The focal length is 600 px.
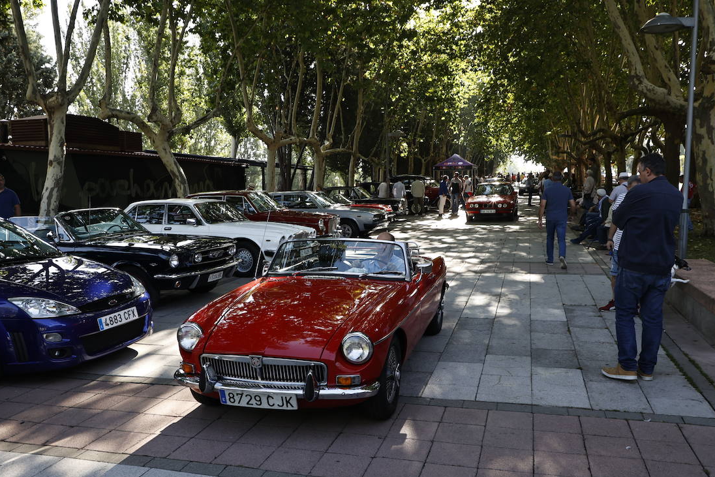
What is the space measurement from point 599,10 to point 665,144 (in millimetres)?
4897

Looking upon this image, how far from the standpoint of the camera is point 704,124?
1241 cm

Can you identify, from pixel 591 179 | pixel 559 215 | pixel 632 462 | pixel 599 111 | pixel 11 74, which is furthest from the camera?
pixel 11 74

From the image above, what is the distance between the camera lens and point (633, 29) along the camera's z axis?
17.5 m

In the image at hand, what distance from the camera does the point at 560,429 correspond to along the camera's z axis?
4.39 metres

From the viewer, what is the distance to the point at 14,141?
18092mm

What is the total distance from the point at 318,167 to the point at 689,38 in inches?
558

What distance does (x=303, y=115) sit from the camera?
1264 inches

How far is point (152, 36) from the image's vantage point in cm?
3276

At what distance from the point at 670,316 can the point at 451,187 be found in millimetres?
19619

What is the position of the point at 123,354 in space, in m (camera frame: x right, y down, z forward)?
(-2.60, 1.30, 6.65)

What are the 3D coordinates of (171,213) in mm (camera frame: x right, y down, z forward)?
(-3490, -473, 11260)

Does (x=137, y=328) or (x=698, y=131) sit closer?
(x=137, y=328)

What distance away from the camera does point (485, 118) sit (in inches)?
1371

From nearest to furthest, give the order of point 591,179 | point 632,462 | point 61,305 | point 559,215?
1. point 632,462
2. point 61,305
3. point 559,215
4. point 591,179

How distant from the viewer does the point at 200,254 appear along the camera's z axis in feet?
29.6

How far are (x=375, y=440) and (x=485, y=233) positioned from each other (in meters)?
15.4

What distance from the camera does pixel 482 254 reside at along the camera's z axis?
13.9 metres

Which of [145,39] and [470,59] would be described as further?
[145,39]

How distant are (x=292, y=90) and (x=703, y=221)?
19.7 meters

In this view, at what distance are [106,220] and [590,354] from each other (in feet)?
24.7

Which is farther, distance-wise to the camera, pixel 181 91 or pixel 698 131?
pixel 181 91

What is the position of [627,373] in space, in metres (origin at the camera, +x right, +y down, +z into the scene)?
(2.44, 1.22, 5.31)
